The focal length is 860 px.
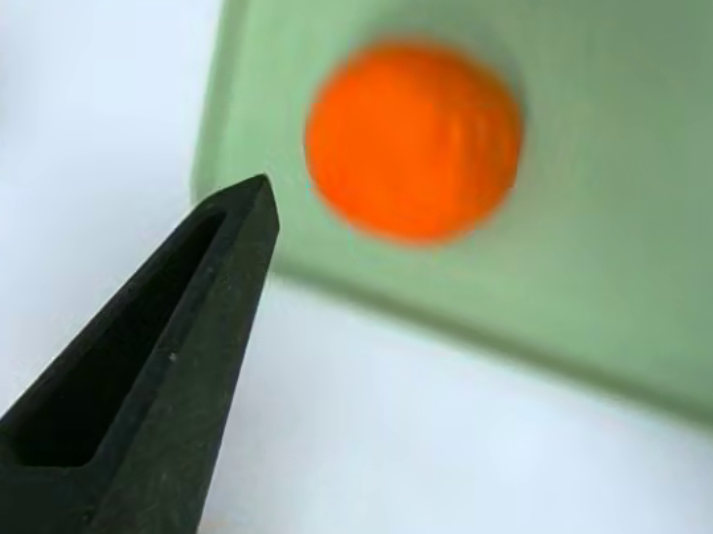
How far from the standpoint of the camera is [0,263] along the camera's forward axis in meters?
0.48

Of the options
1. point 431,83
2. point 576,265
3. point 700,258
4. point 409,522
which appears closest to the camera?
point 431,83

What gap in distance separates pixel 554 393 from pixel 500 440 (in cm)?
3.2

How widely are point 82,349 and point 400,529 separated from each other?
0.31 meters

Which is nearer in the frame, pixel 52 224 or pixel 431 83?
pixel 431 83

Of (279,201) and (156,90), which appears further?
(156,90)

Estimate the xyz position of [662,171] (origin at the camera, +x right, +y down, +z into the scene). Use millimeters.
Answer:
(114, -36, 306)

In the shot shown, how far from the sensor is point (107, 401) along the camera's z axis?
0.298 feet

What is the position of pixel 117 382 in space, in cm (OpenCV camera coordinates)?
(-2.3, 1.2, 9.2)

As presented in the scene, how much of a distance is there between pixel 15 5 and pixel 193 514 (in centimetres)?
42.2

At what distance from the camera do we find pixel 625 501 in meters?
0.33

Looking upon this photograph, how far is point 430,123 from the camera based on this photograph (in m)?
0.28

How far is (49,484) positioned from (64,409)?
11 mm

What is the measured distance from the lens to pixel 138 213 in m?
0.43

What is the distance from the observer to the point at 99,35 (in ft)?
1.43

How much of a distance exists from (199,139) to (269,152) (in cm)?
3.7

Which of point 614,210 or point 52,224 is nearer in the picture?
point 614,210

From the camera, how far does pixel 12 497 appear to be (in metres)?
0.08

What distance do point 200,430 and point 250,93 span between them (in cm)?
31.1

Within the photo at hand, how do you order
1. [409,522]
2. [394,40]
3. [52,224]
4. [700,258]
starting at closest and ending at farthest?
1. [700,258]
2. [394,40]
3. [409,522]
4. [52,224]

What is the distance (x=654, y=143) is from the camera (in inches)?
12.07

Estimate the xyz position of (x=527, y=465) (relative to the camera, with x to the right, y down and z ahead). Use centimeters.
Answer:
(7.1, 8.2, 34.9)

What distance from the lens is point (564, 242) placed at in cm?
32.9
